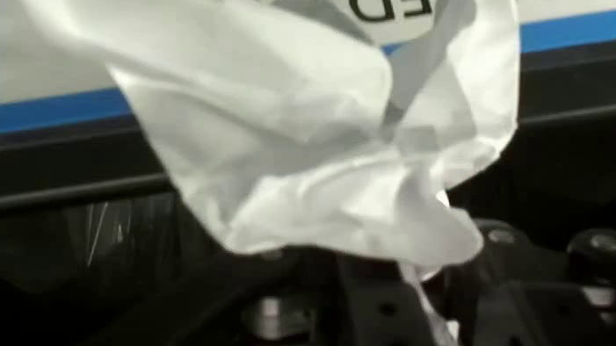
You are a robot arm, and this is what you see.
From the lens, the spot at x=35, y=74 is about 220 mm away.
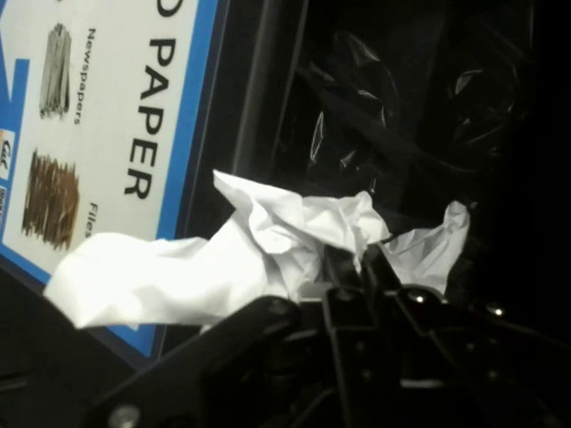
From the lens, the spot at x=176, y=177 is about 185 mm away.
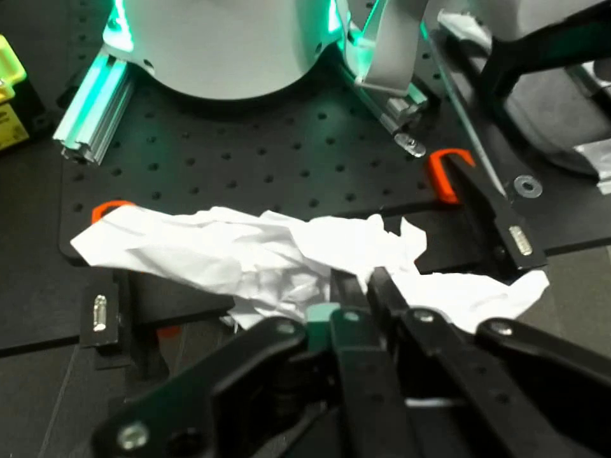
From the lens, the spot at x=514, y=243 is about 263 mm away.
